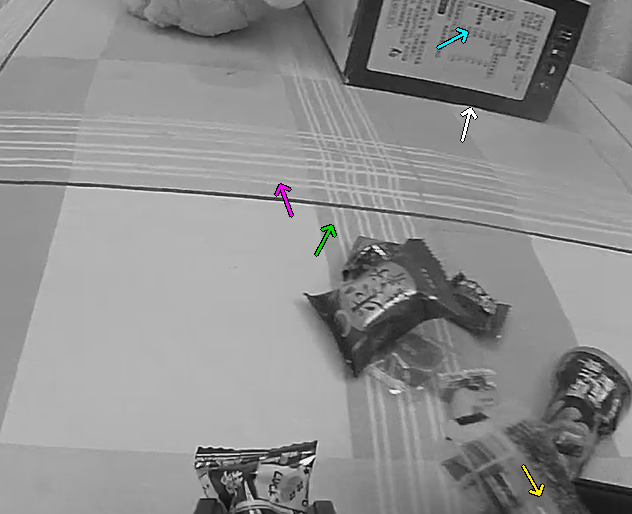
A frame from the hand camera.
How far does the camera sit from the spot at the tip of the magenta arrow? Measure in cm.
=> about 39.2 centimeters
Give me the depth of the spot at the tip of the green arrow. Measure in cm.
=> about 37.2 centimeters
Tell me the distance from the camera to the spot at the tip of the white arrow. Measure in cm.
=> about 54.7 centimeters
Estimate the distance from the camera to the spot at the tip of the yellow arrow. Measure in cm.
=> about 19.4 centimeters
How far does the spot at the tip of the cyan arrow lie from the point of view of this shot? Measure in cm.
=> about 50.6 centimeters
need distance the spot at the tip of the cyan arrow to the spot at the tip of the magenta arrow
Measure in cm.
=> about 23.8 centimeters
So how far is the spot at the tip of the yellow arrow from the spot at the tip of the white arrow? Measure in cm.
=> about 41.5 centimeters
